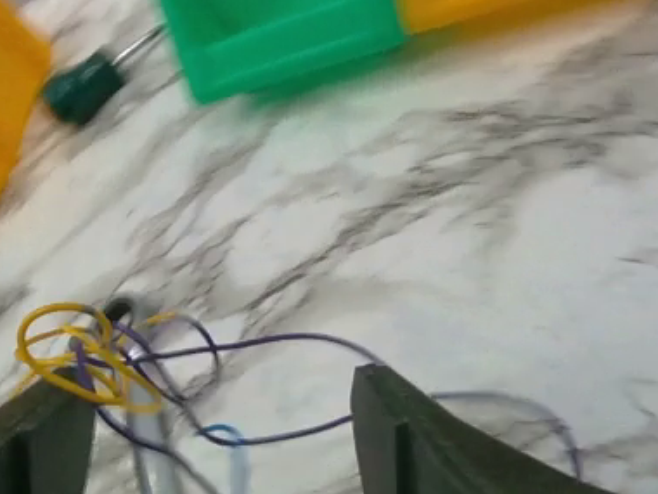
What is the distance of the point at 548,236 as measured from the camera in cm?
26.9

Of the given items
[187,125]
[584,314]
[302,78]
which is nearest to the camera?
[584,314]

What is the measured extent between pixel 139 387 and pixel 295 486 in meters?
0.099

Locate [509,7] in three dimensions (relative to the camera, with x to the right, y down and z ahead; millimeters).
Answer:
(83, -111, 336)

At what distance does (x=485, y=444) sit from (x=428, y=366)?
167mm

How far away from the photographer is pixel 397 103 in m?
0.339

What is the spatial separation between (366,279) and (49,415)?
19.6cm

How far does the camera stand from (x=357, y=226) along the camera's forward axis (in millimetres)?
312

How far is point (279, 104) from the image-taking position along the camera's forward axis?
0.377m

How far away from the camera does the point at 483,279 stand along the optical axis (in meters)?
0.271

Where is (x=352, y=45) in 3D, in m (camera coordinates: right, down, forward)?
(0.010, -0.094, 0.329)

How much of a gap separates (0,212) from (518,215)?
0.356m

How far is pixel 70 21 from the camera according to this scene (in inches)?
21.71

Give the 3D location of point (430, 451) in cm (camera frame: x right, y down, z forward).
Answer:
(1.4, 2.8, 9.4)

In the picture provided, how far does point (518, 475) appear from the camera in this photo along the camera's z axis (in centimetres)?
8.7

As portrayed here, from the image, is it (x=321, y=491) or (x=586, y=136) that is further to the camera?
(x=586, y=136)

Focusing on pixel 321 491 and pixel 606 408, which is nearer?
pixel 606 408

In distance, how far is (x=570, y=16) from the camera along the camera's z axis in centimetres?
31.8

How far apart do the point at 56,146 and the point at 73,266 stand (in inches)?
4.62

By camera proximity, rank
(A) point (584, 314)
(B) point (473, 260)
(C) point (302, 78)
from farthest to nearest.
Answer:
(C) point (302, 78) > (B) point (473, 260) > (A) point (584, 314)

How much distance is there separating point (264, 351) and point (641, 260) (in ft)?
0.498

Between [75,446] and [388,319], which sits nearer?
[75,446]

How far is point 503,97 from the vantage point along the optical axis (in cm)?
31.2
